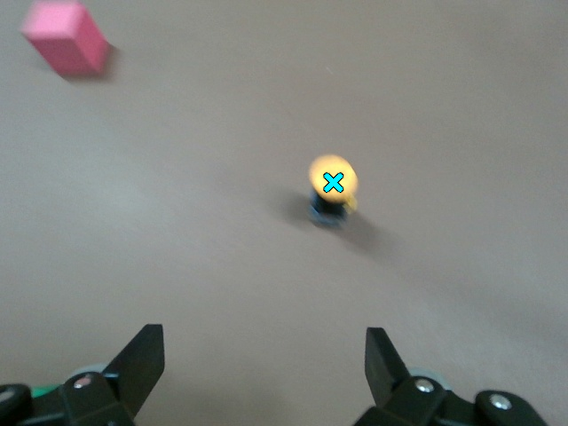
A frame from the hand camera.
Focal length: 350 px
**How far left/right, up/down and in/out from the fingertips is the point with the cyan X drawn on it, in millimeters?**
47 to the right, 80 up, 118 forward

